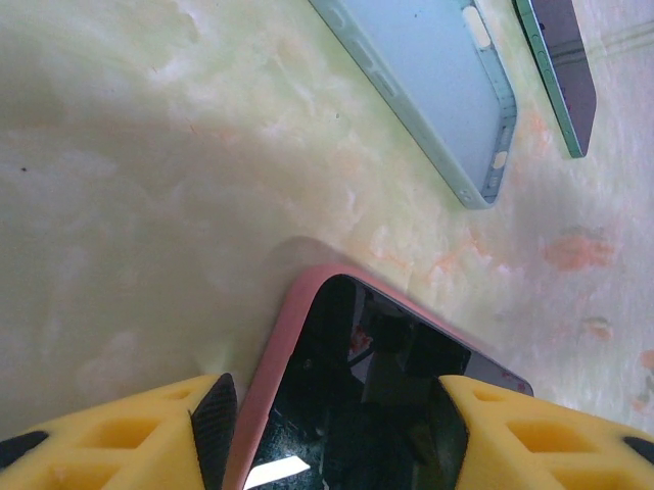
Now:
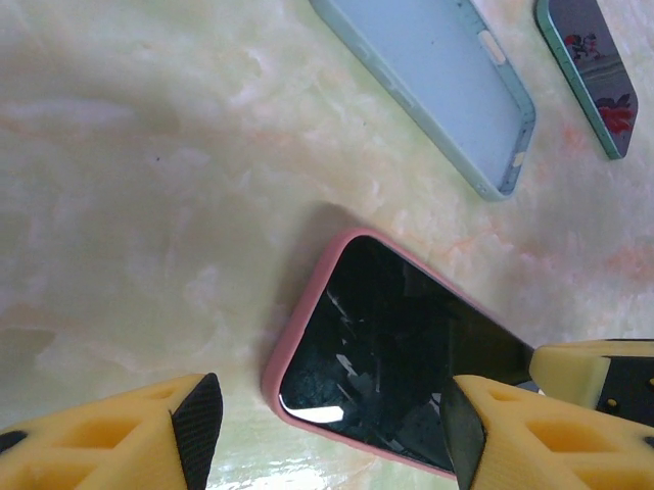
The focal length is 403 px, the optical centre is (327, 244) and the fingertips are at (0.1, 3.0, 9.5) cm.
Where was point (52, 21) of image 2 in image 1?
out of view
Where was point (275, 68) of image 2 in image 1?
[219, 33]
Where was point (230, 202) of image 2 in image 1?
[152, 231]
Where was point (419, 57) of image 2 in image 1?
[401, 32]
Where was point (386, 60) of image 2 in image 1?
[367, 33]
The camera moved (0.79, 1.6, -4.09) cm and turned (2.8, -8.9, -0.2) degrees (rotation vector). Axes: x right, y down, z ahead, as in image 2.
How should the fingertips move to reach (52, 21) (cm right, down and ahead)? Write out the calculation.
Match in image 1: out of view, so can't triangulate
Depth ≈ 11.0 cm
Right of the camera = (x - centre x) · depth / focal length = (52 - 327) · 11.0 / 403 = -7.5 cm
Down from the camera = (y - centre y) · depth / focal length = (21 - 244) · 11.0 / 403 = -6.1 cm
Offset = (right, down, depth) - fingertips = (-7.5, -6.1, 11.0) - (0.1, 3.0, 9.5) = (-7.6, -9.1, 1.5) cm
Would closing now pinch that exact spot? no
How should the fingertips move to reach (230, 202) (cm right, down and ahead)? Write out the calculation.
Match in image 1: (152, 231)
Lens distortion: small
Corrected for the turn = (152, 231) rotated by (-2.8, 8.9, 0.2) degrees = (222, 250)
Disparity in y = 250 - 202 = 48 px
Pixels from centre = 250 - 244 = 6 px
Depth = (focal length · move down - pixels from centre · move ahead) / disparity = (403 · 1.6 - 6 · (-4.09)) / 48 = (644.8 - (-24.54)) / 48 = 669.34 / 48 = 13.9 cm
Right of the camera = (x - centre x) · depth / focal length = (230 - 327) · 13.9 / 403 = -3.3 cm
Down from the camera = (y - centre y) · depth / focal length = (202 - 244) · 13.9 / 403 = -1.4 cm
Offset = (right, down, depth) - fingertips = (-3.3, -1.4, 13.9) - (0.1, 3.0, 9.5) = (-3.4, -4.4, 4.4) cm
Would closing now pinch that exact spot? no
